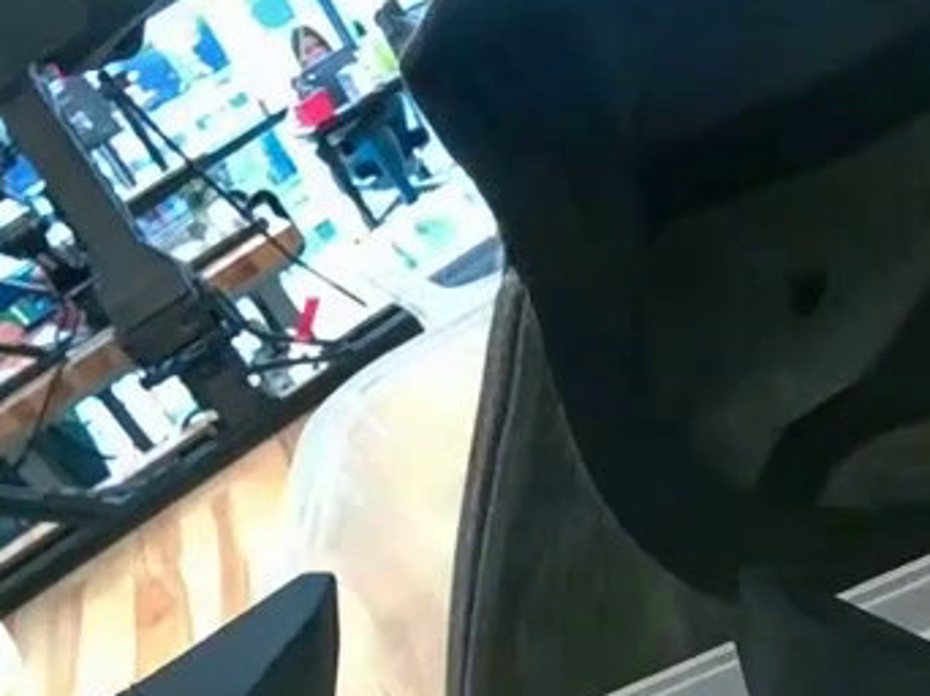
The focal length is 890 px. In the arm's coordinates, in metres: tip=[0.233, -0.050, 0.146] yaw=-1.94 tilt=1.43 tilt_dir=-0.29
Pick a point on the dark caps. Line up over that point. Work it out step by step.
Dark caps: at (534, 637)
Spot straight below the gripper: below the image
Gap right in the image ≈ -0.025 m
Gap up in the image ≈ 0.060 m
Image right, in the arm's axes = (cos(yaw), sin(yaw)) = (cos(-1.94), sin(-1.94)) = (-0.361, -0.933)
Image up, in the arm's axes = (-sin(yaw), cos(yaw)) = (0.933, -0.361)
Move = gap right * image right + gap up * image up = -0.025 * (-0.361, -0.933) + 0.060 * (0.933, -0.361) = (0.065, 0.002) m
Target = tip + move = (0.233, -0.050) + (0.065, 0.002) = (0.298, -0.048) m
Distance to move = sqrt(0.065^2 + 0.002^2) = 0.065 m
Lined up before moving (within 0.02 m)? 0.065 >= 0.02, so no
